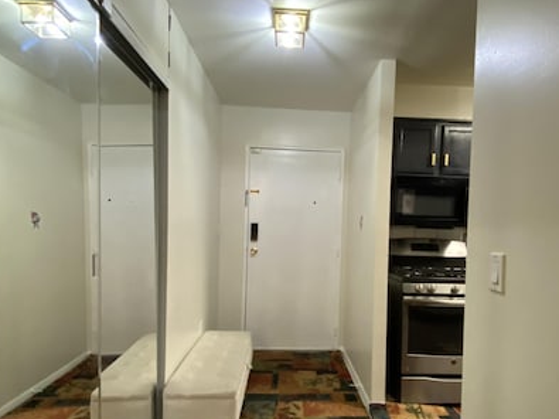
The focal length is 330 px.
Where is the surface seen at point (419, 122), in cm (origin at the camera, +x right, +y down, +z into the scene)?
(123, -74, 286)

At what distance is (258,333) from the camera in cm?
349

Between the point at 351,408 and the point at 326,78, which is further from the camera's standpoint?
the point at 326,78

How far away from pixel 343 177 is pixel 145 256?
2.29 meters

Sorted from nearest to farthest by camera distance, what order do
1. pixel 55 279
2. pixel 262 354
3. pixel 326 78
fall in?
1. pixel 55 279
2. pixel 326 78
3. pixel 262 354

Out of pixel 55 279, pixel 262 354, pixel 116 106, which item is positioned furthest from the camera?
pixel 262 354

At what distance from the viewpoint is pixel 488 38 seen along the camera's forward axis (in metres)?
1.07

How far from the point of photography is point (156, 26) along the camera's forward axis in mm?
1807

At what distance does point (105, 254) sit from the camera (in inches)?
60.1

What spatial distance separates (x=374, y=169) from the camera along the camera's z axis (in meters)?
2.45

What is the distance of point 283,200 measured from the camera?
356 centimetres

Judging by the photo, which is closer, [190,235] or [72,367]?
[72,367]

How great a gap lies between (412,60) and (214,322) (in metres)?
2.86

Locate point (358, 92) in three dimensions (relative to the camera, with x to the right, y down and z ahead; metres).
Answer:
(0.74, -1.04, 3.07)

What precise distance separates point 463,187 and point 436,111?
28.1 inches

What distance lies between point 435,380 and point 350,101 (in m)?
2.56

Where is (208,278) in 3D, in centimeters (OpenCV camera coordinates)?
(-62, 64, 305)

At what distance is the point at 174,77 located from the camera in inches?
82.1

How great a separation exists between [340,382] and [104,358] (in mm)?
2014

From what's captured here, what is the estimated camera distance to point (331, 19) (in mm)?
2029

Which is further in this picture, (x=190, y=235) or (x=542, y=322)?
(x=190, y=235)

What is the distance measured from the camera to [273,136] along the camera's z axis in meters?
3.58

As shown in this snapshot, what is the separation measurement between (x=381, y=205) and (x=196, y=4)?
1.65 metres
